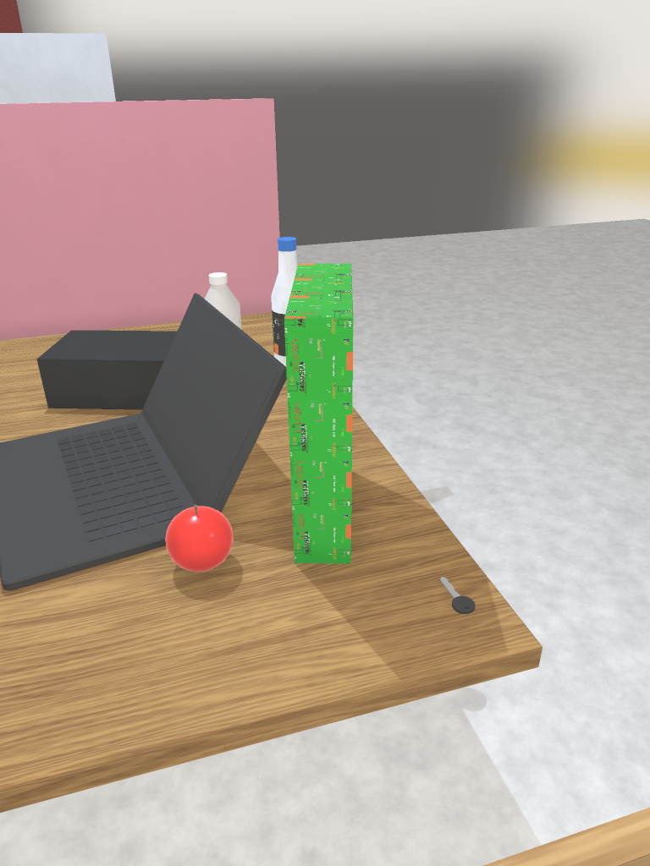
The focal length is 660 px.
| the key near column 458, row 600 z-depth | 65.0 centimetres |
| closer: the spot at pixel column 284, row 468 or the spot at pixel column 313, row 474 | The spot at pixel column 313, row 474 |
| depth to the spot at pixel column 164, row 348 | 104.1 centimetres |
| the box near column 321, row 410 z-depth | 61.9 centimetres |
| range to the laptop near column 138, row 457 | 88.2 centimetres |
